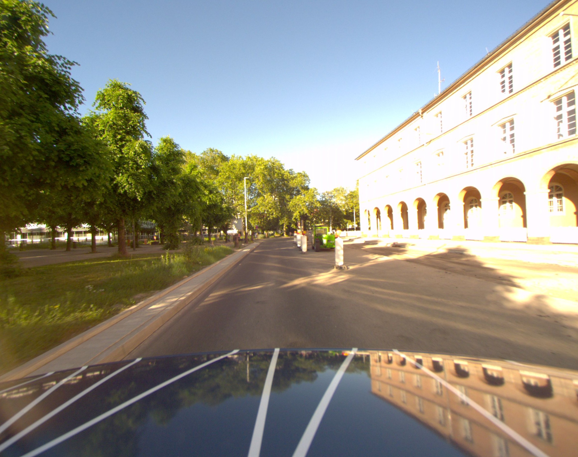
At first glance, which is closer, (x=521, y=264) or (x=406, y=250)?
(x=521, y=264)

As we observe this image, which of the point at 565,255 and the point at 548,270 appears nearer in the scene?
the point at 548,270

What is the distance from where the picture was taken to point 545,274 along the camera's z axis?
888 centimetres

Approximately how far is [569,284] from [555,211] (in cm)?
1466

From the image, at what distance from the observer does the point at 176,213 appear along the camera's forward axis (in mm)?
20429

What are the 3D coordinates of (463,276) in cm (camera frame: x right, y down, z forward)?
(631, 174, 868)

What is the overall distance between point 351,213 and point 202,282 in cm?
6587

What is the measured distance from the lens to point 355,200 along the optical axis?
190ft

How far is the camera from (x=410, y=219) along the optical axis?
27678mm

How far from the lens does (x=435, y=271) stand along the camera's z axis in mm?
8780

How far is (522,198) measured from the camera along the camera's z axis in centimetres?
1906

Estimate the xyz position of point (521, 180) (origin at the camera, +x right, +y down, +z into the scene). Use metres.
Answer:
(15.20, -3.11, 16.05)

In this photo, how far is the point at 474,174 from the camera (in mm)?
19514

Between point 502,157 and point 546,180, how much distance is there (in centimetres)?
349

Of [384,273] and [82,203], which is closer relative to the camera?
[384,273]

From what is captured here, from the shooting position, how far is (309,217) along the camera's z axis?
59.5m

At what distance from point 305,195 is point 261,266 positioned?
43257 millimetres

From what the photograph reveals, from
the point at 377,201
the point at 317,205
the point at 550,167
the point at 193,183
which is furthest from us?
the point at 317,205

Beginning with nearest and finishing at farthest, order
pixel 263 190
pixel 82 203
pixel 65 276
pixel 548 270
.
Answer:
pixel 65 276, pixel 548 270, pixel 82 203, pixel 263 190

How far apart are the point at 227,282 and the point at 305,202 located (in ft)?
137

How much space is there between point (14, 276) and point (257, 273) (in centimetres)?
808

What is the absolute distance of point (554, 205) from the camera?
17206 millimetres

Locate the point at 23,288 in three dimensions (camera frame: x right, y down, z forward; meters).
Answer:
(-7.93, 1.78, 6.40)
